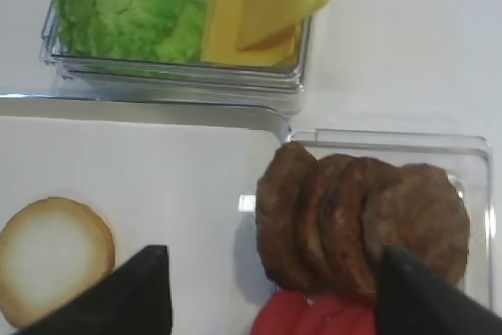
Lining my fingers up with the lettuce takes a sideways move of 4.6 inches left.
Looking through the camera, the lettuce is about 15.5 inches away.
